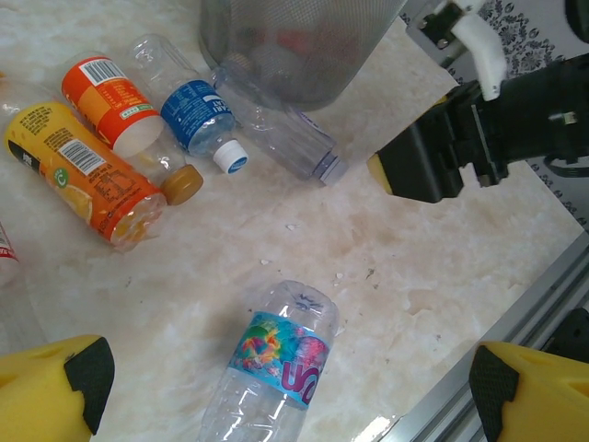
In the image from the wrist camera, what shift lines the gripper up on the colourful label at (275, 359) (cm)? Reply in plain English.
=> Needs 1.1 cm to the left and 12.7 cm down to point at the colourful label at (275, 359).
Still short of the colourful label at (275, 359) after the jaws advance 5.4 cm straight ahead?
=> yes
